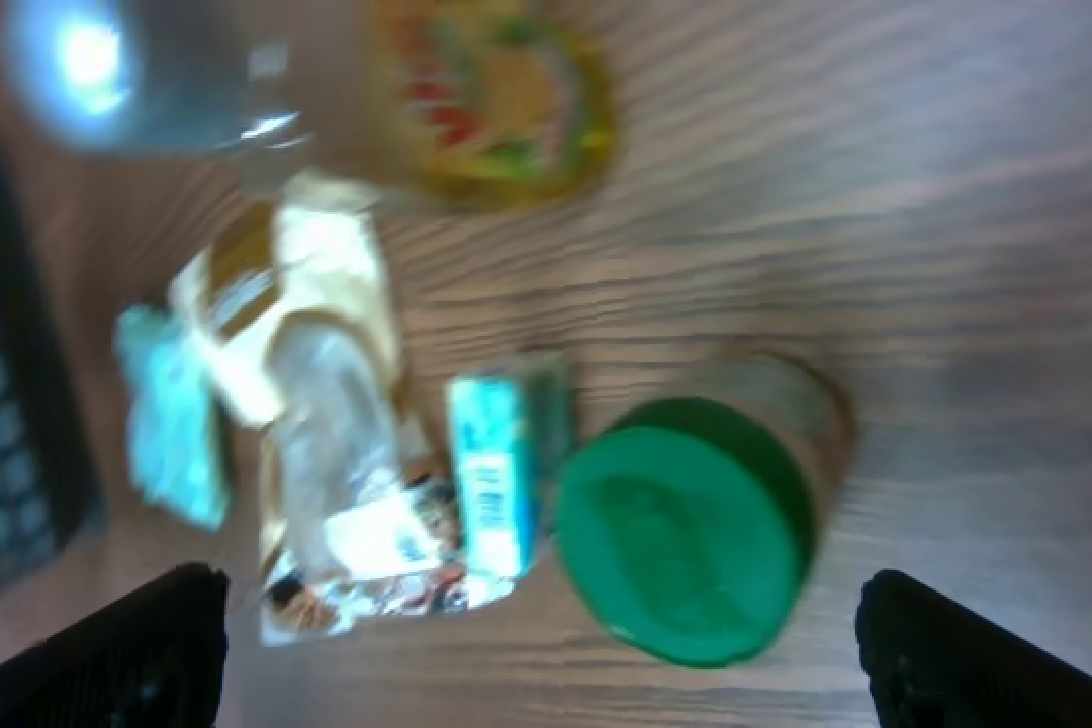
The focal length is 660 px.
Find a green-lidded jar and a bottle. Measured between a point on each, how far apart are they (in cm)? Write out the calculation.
Green-lidded jar: at (696, 488), depth ≈ 15.5 cm
Bottle: at (427, 98), depth ≈ 15.0 cm
Difference across the image ≈ 11.0 cm
Depth difference = 15.5 - 15.0 = 0.5 cm
Distance = sqrt(difference across the image^2 + depth difference^2) = sqrt(11.0^2 + 0.5^2) = 11.0 cm
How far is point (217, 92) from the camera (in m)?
0.119
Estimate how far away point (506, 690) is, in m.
0.331
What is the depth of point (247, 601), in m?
0.448
